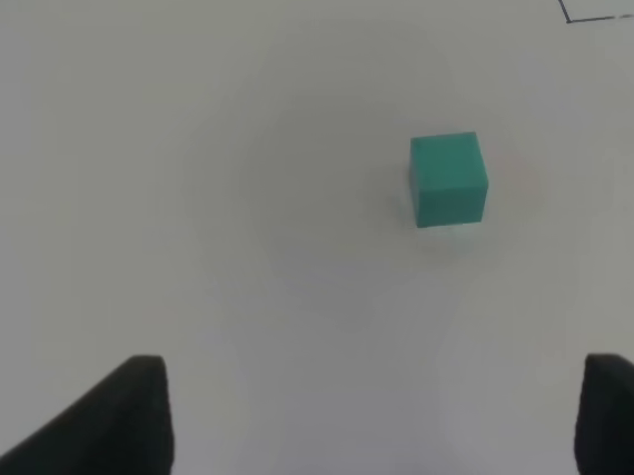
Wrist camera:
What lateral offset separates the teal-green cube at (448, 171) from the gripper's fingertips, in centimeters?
4.7 to the right
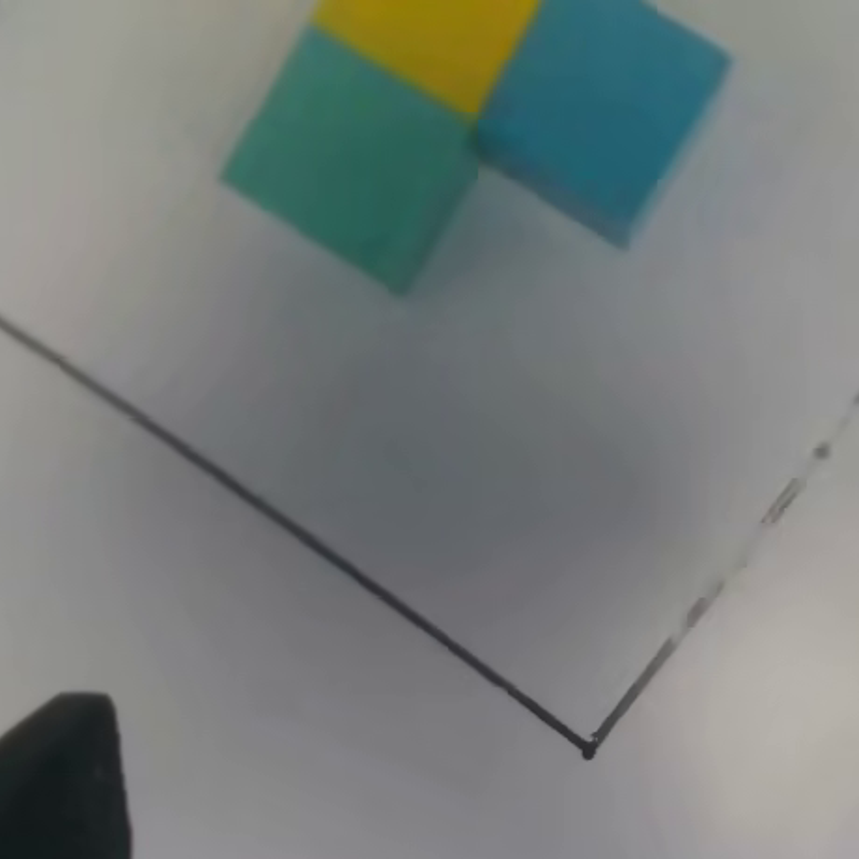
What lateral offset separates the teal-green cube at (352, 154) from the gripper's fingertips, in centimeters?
3.1 to the left
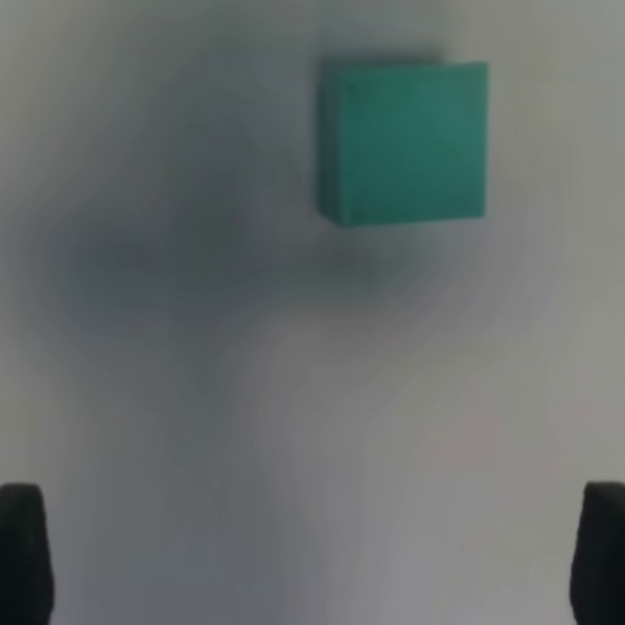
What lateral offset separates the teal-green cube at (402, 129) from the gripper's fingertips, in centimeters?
2.4 to the right
